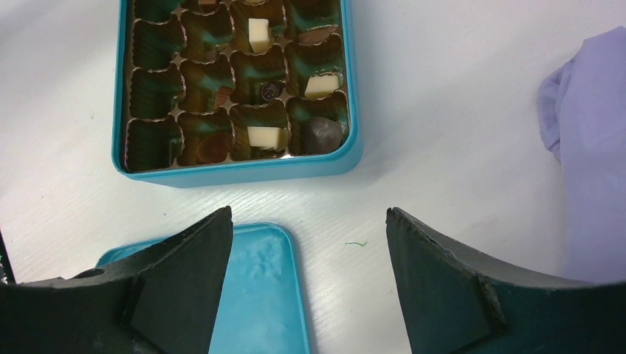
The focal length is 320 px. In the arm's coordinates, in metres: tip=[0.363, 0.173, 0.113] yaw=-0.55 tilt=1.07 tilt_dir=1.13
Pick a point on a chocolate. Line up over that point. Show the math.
Chocolate: pixel (215, 145)
Going straight down, the gripper lands at: (334, 221)
Gap right in the picture ≈ -0.092 m
Gap up in the picture ≈ 0.061 m
Picture right, in the arm's axes = (cos(yaw), sin(yaw)) = (cos(-0.55), sin(-0.55)) = (0.853, -0.523)
Picture up, in the arm's axes = (-sin(yaw), cos(yaw)) = (0.523, 0.853)
Move = gap right × picture right + gap up × picture up = -0.092 × (0.853, -0.523) + 0.061 × (0.523, 0.853) = (-0.047, 0.100) m
Target = tip + move = (0.363, 0.173) + (-0.047, 0.100) = (0.316, 0.273) m
Length of the move = √((-0.047)² + 0.100²) = 0.110 m
Lined up before moving (within 0.02 m)? 0.110 ≥ 0.02, so no
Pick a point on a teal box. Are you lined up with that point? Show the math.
Teal box: pixel (170, 81)
Going straight down, the gripper lands at: (334, 221)
Gap right in the picture ≈ -0.131 m
Gap up in the picture ≈ 0.114 m
Picture right, in the arm's axes = (cos(yaw), sin(yaw)) = (cos(-0.55), sin(-0.55)) = (0.853, -0.523)
Picture up, in the arm's axes = (-sin(yaw), cos(yaw)) = (0.523, 0.853)
Move = gap right × picture right + gap up × picture up = -0.131 × (0.853, -0.523) + 0.114 × (0.523, 0.853) = (-0.052, 0.166) m
Target = tip + move = (0.363, 0.173) + (-0.052, 0.166) = (0.311, 0.339) m
Length of the move = √((-0.052)² + 0.166²) = 0.174 m
Lined up (within 0.02 m)? 0.174 ≥ 0.02, so no
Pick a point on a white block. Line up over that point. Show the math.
White block: pixel (322, 85)
Going straight down, the gripper lands at: (334, 221)
Gap right in the picture ≈ -0.005 m
Gap up in the picture ≈ 0.101 m
Picture right, in the arm's axes = (cos(yaw), sin(yaw)) = (cos(-0.55), sin(-0.55)) = (0.853, -0.523)
Picture up, in the arm's axes = (-sin(yaw), cos(yaw)) = (0.523, 0.853)
Move = gap right × picture right + gap up × picture up = -0.005 × (0.853, -0.523) + 0.101 × (0.523, 0.853) = (0.049, 0.089) m
Target = tip + move = (0.363, 0.173) + (0.049, 0.089) = (0.412, 0.262) m
Length of the move = √(0.049² + 0.089²) = 0.102 m
Lined up before moving (within 0.02 m)? 0.102 ≥ 0.02, so no
